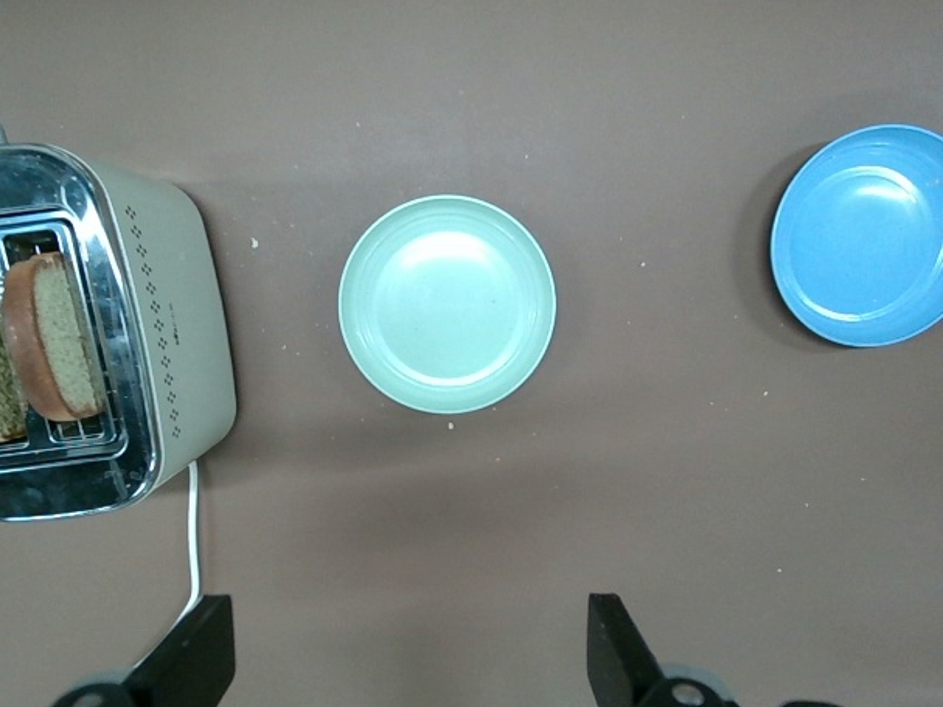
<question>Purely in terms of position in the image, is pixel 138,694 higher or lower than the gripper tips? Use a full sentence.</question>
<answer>In the image, pixel 138,694 appears lower than the gripper tips.</answer>
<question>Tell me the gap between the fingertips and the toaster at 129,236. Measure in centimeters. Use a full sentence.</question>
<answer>The straight-line distance between the gripper tips and the toaster at 129,236 is 35.6 cm.</answer>
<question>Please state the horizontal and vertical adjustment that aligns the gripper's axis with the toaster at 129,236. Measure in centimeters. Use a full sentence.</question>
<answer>The sideways and vertical offset from the gripper's axis to the toaster at 129,236 is 20.8 cm to the left and 13.7 cm up.</answer>
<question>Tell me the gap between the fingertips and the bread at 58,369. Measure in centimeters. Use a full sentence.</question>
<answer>The straight-line distance between the gripper tips and the bread at 58,369 is 30.9 cm.</answer>
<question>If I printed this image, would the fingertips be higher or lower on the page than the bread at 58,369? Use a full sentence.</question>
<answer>The fingertips are lower in the image.</answer>
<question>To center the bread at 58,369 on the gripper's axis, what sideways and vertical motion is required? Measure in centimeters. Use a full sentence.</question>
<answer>To line the gripper up with the bread at 58,369 in its own frame, it should move 22.8 cm to the left and 5.1 cm up.</answer>
